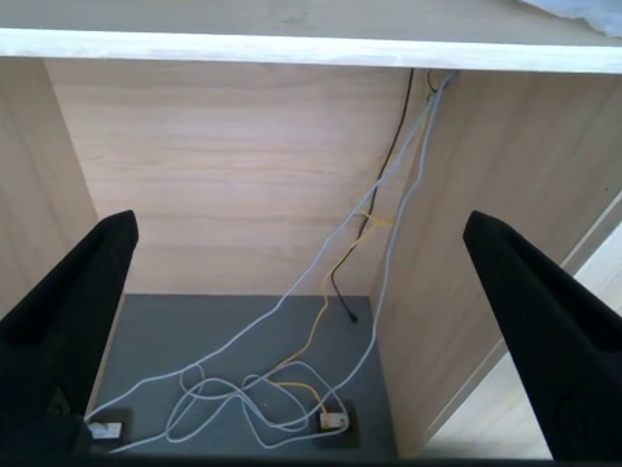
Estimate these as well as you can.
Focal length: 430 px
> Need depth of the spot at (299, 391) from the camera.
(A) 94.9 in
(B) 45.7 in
(B)
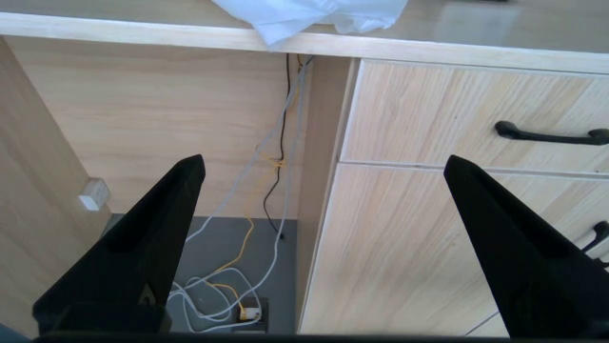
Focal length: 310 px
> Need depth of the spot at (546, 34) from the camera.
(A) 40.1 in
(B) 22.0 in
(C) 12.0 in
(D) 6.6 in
(C)
